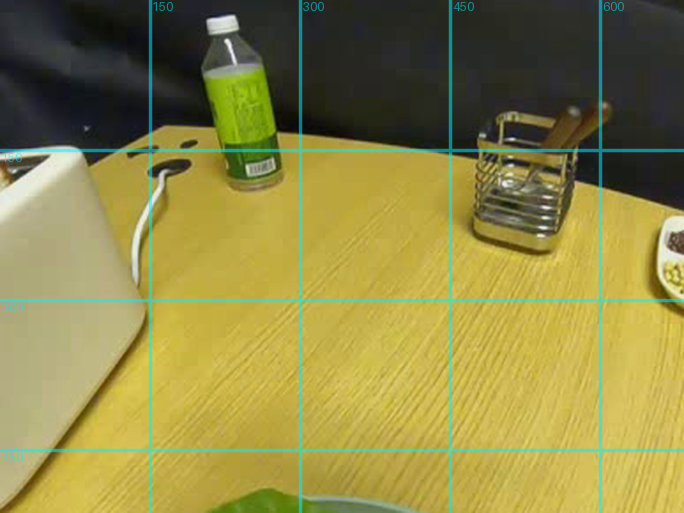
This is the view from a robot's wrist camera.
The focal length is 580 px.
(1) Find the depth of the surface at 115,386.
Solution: 355 mm
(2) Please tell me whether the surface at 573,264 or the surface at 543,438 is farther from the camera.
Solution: the surface at 573,264
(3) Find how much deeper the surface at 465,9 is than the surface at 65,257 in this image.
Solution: 274 mm
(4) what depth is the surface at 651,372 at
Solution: 344 mm
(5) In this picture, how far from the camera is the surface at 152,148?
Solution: 767 mm
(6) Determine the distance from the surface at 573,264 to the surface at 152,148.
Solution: 570 mm
